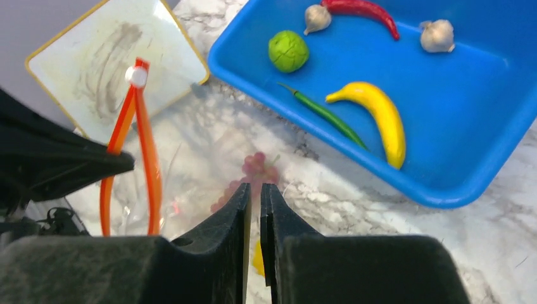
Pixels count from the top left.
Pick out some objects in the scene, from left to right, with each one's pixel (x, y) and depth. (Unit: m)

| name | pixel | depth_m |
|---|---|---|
| white cutting board | [83, 68] | 0.523 |
| red grape bunch | [257, 172] | 0.468 |
| green round vegetable | [288, 51] | 0.451 |
| garlic bulb | [318, 18] | 0.482 |
| green chili pepper | [341, 125] | 0.430 |
| yellow object | [387, 117] | 0.387 |
| garlic bulb | [437, 36] | 0.401 |
| blue plastic bin | [463, 112] | 0.389 |

